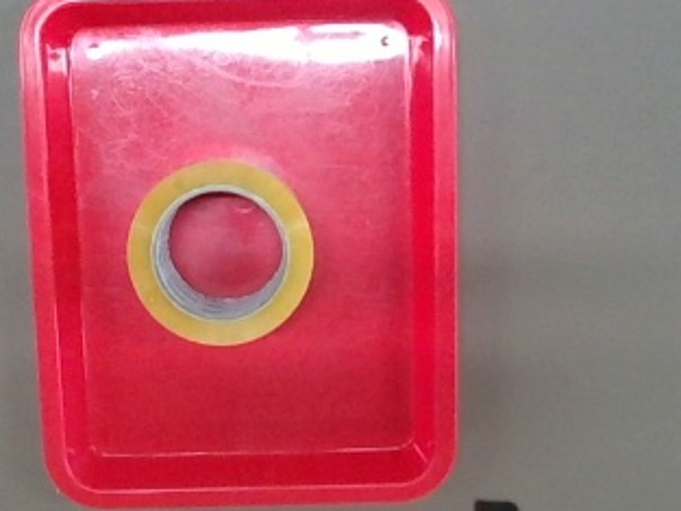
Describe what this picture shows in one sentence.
A roll of yellowish tape lies flat in a red rectangular tray on a plain grey surface.
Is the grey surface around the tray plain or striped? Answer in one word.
Plain
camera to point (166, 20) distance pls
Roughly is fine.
Approximately 0.52m.
